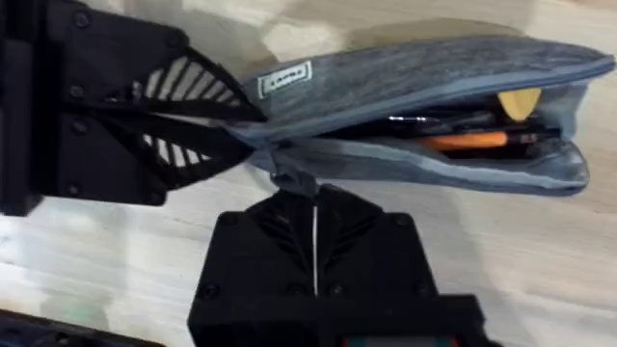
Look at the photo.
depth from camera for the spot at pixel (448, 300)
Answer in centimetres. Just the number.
11.0

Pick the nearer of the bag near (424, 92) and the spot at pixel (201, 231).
bag near (424, 92)

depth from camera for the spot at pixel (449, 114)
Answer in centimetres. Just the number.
22.7

